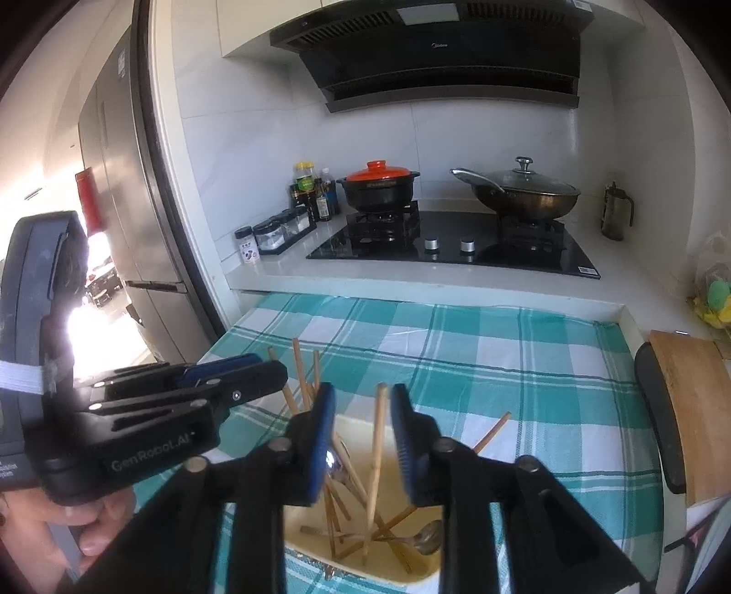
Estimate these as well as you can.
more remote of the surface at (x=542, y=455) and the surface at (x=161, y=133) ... the surface at (x=161, y=133)
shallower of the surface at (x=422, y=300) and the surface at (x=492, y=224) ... the surface at (x=422, y=300)
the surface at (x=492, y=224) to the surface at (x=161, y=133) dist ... 996 millimeters
